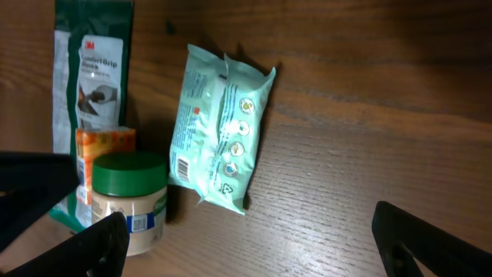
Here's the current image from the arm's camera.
Question: For the green lid to switch to the other side of the gripper, must it move right or left in the camera's view?
[A] right
[B] left
Answer: [A] right

Question: Suppose the photo fades out column by column, beginning on the left. Is the green lid gone before the middle of the picture?
[A] no
[B] yes
Answer: [B] yes

